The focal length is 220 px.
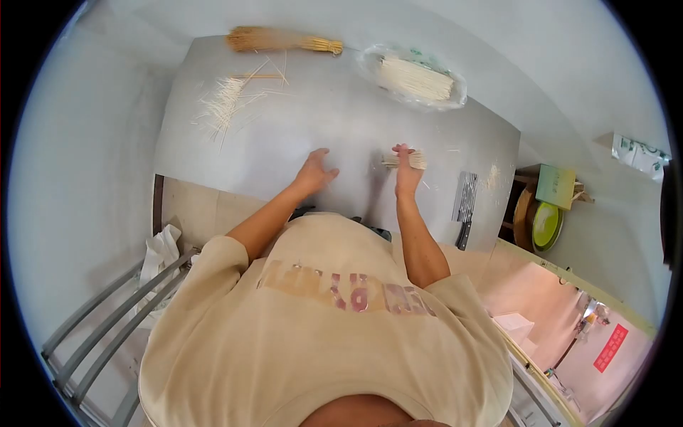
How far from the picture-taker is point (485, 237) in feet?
2.608

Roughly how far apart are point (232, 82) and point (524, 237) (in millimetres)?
1860

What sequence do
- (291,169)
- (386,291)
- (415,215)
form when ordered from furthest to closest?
(291,169) > (415,215) > (386,291)

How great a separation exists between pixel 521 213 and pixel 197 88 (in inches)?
72.01

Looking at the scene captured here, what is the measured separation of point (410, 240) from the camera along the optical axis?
0.481 m

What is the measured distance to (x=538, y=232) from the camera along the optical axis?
110.9 centimetres

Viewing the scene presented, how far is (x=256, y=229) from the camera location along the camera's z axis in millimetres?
393

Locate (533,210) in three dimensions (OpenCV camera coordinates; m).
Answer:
(1.312, -0.032, 1.082)

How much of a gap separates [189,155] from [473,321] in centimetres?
90.8

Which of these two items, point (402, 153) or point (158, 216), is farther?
point (158, 216)

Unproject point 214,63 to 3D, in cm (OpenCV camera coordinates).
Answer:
(-45.6, -53.8, 53.4)

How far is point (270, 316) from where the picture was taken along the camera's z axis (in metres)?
0.203

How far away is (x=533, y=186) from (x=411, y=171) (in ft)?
4.213

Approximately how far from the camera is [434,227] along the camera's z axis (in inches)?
54.54

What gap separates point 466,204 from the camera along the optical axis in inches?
29.14

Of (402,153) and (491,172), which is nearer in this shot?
(402,153)

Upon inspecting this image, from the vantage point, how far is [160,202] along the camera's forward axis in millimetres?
1250

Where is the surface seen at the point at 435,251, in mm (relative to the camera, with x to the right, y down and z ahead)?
(210, 82, 459)

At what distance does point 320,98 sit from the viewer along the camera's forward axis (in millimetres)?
651

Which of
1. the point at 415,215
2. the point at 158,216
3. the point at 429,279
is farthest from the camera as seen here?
the point at 158,216

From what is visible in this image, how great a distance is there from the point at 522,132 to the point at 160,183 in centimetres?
225.4

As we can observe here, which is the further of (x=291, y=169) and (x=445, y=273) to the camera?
(x=291, y=169)

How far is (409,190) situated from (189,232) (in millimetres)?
1550
